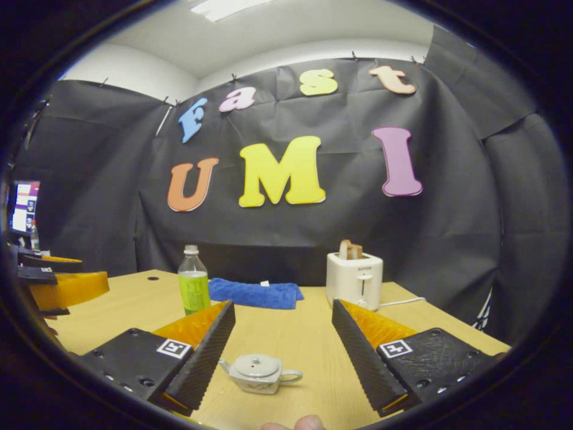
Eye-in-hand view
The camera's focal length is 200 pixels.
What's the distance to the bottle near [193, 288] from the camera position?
Roughly 11.9 inches
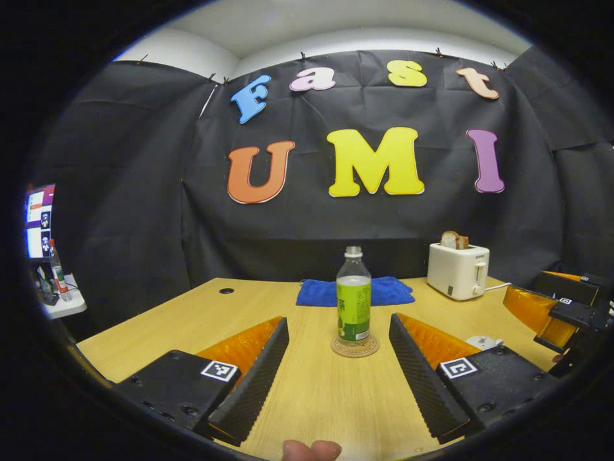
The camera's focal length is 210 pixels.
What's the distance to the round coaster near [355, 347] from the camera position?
Roughly 11.6 inches
